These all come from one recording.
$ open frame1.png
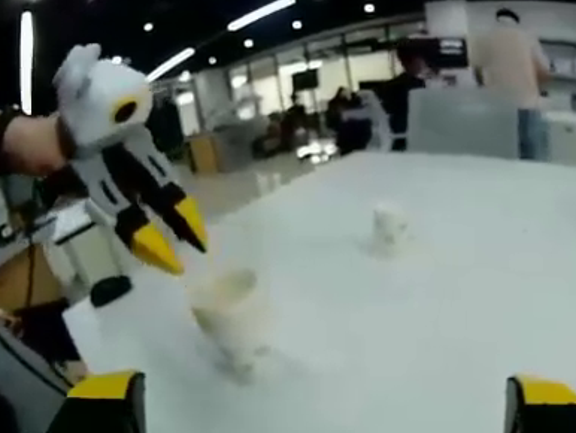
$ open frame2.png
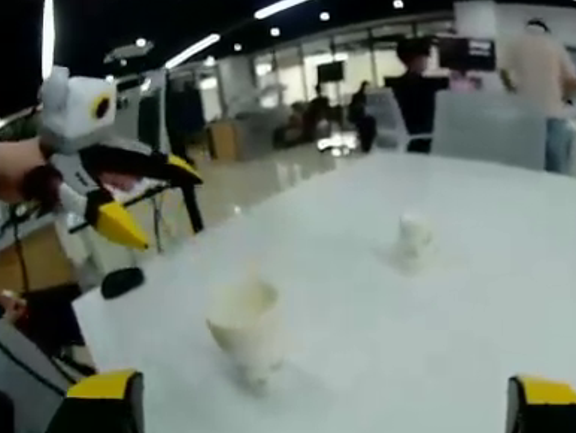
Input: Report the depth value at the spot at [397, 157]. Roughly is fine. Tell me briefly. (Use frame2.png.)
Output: Depth: 4 ft.
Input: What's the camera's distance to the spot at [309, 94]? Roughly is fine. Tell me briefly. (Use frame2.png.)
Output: Around 19 ft.
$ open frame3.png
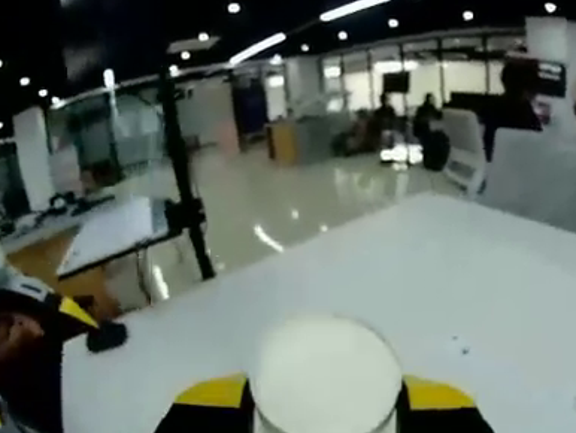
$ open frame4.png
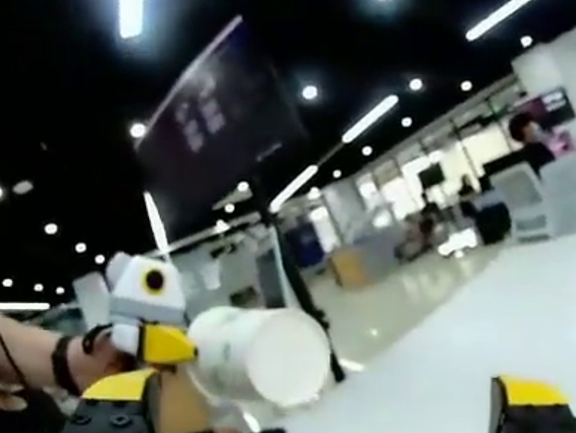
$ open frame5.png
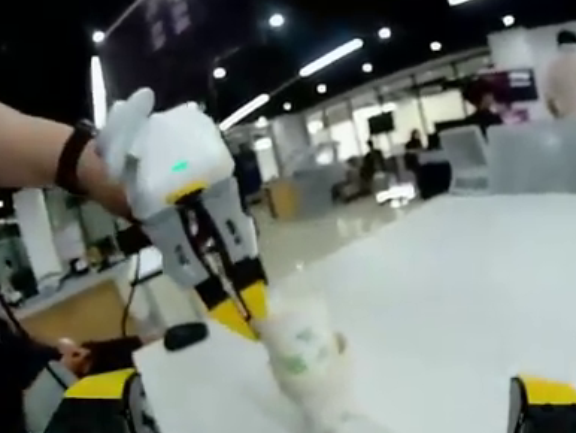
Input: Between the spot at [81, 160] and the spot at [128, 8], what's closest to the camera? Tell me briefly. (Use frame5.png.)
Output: That's the spot at [81, 160].
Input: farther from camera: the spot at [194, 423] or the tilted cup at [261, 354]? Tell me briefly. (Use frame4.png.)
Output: It's the spot at [194, 423].
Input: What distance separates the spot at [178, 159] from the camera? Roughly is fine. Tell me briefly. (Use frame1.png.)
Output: The camera is 19 ft from the spot at [178, 159].
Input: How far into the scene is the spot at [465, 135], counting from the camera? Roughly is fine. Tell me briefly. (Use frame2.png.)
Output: That's 3 ft.
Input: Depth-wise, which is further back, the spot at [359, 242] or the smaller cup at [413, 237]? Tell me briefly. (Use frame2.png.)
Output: It's the spot at [359, 242].
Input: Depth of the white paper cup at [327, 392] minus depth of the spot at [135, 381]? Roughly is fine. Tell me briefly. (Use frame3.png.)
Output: Just about -1 ft.
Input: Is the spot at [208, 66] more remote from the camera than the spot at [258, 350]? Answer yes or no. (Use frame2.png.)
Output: Yes.
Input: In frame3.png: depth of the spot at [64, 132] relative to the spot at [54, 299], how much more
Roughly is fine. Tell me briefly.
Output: 16 ft.
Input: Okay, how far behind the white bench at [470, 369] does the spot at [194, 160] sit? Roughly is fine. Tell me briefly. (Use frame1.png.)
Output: 18 ft farther.
